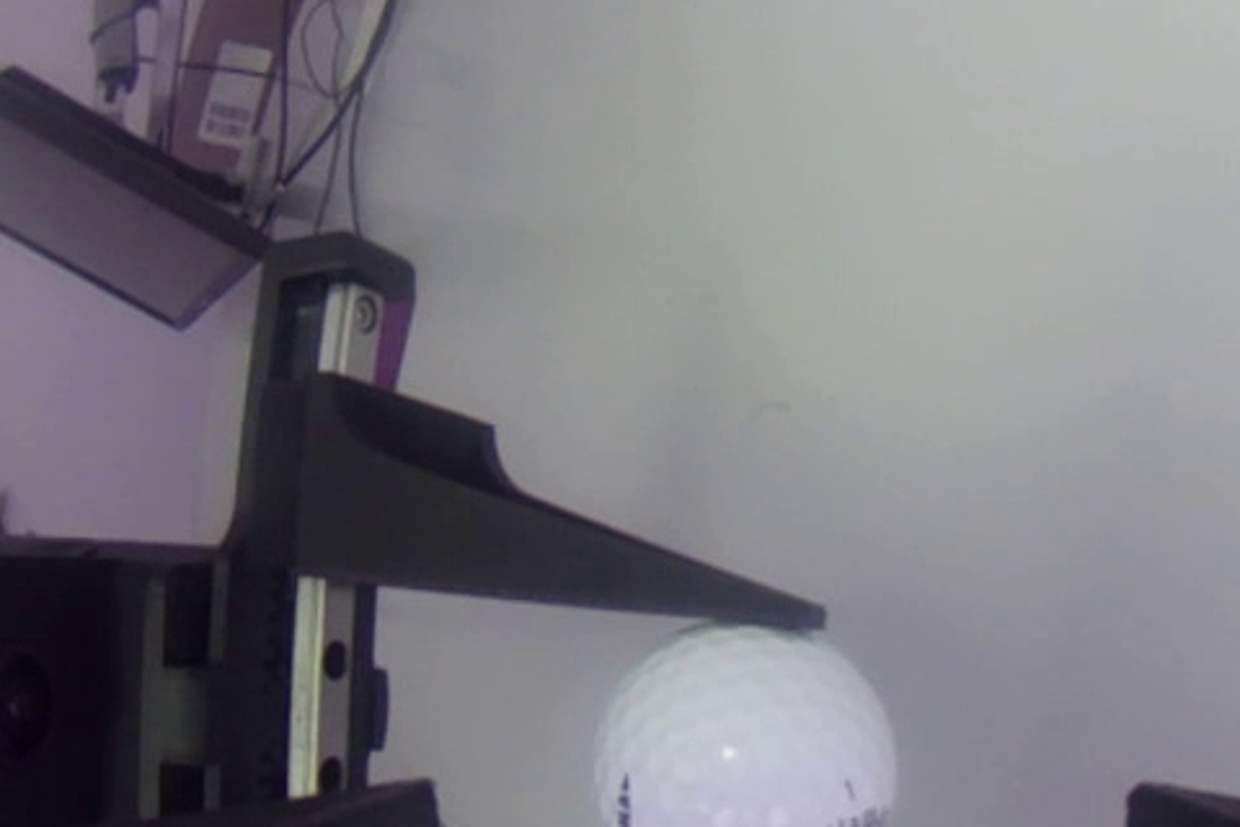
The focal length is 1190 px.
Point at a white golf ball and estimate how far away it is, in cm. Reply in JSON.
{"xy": [745, 776], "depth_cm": 14.7}
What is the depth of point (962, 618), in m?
0.29
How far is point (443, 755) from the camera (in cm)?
57.5
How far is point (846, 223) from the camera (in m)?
0.35
